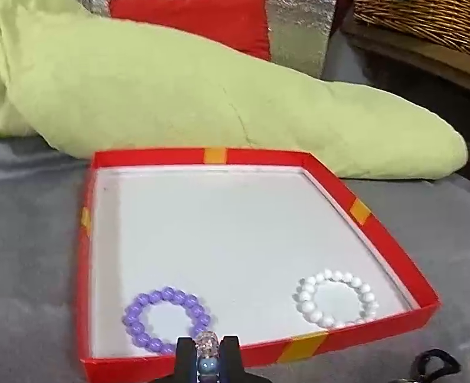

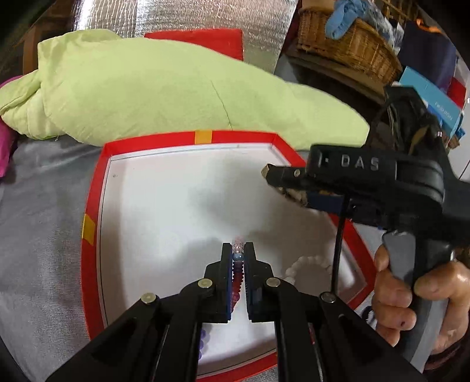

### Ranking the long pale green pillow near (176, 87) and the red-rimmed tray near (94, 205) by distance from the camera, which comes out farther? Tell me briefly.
I'd go with the long pale green pillow.

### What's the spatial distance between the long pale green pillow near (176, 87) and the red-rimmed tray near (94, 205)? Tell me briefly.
About 17.3 cm, straight-line.

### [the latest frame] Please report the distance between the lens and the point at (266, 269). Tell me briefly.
Looks like 8.6 cm.

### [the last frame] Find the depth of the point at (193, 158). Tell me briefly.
Roughly 23.0 cm.

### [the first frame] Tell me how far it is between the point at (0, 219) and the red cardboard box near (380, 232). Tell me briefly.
It's about 37.4 cm.

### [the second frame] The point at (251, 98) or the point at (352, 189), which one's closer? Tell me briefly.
The point at (352, 189) is in front.

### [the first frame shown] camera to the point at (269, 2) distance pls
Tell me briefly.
The depth is 93.2 cm.

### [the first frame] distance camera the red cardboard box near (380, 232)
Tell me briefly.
I'd say 33.0 cm.

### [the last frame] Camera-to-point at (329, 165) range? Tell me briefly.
The point at (329, 165) sits about 8.7 cm away.

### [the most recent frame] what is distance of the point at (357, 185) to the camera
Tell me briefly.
About 7.7 cm.

